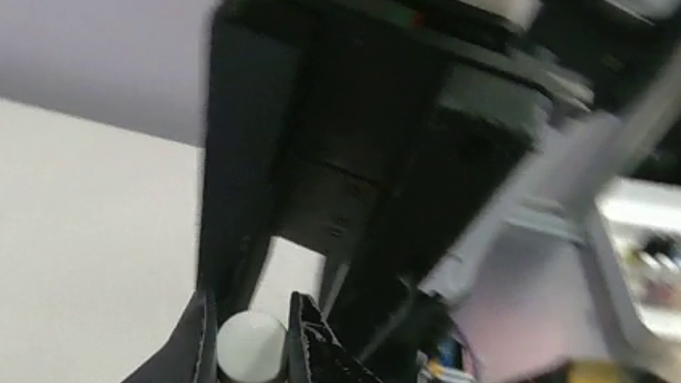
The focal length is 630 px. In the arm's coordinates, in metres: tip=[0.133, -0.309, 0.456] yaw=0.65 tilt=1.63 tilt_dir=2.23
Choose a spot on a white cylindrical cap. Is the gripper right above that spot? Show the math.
White cylindrical cap: pixel (248, 346)
Where the gripper would land: below the image
Gap right in the image ~ -0.003 m
Gap up in the image ~ -0.017 m (as if seen from straight overhead; perspective puts the point's pixel above the landing spot)
Image right, in the arm's axes = (cos(yaw), sin(yaw)) = (cos(0.65), sin(0.65)) = (0.796, 0.605)
Image up, in the arm's axes = (-sin(yaw), cos(yaw)) = (-0.605, 0.796)
Move = gap right * image right + gap up * image up = -0.003 * (0.796, 0.605) + (-0.017) * (-0.605, 0.796) = (0.008, -0.015) m
Target = tip + move = (0.133, -0.309) + (0.008, -0.015) = (0.141, -0.324) m
Length of the move = sqrt(0.008**2 + (-0.015)**2) = 0.017 m
Lined up (within 0.02 m)? 0.017 < 0.02, so yes
